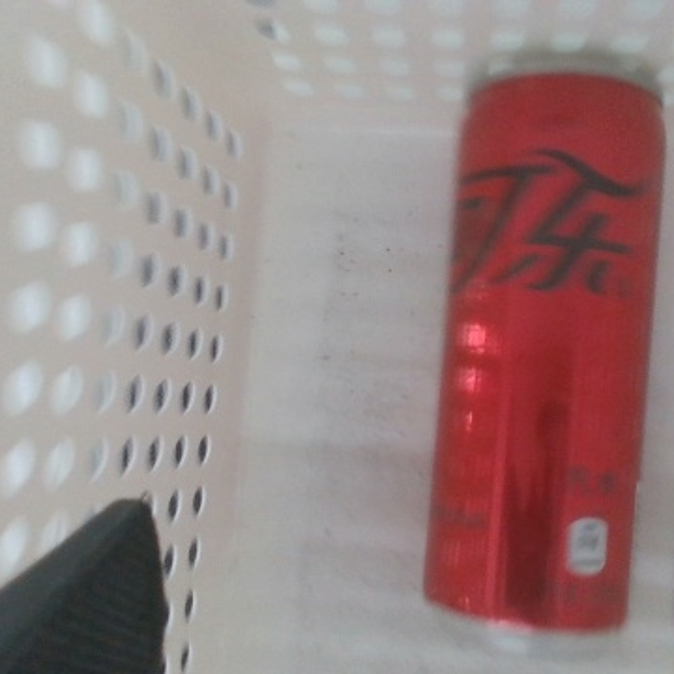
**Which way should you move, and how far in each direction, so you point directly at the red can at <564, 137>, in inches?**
1.6 inches right; 1.5 inches up

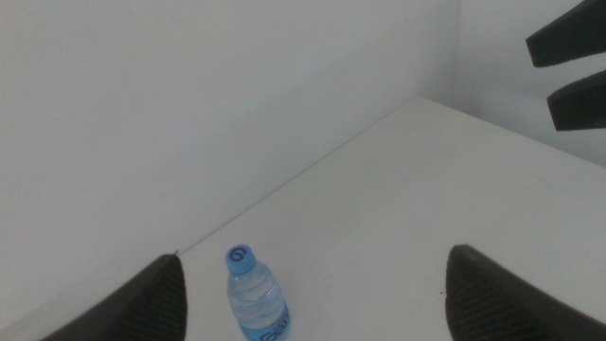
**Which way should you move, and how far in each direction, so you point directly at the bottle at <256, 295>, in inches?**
2.3 inches left; 9.5 inches down

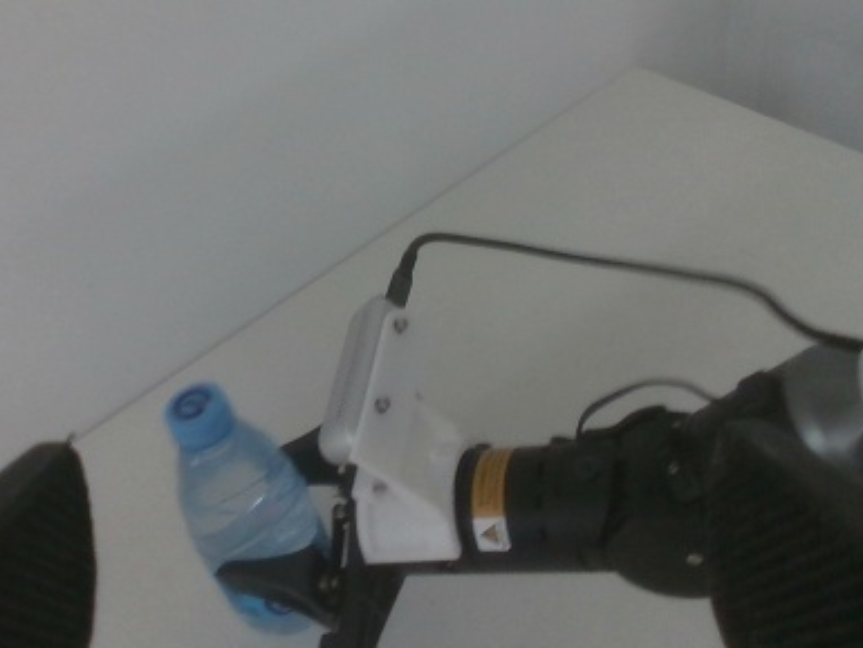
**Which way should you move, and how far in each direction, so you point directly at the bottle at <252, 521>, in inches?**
2.3 inches left; 8.8 inches down

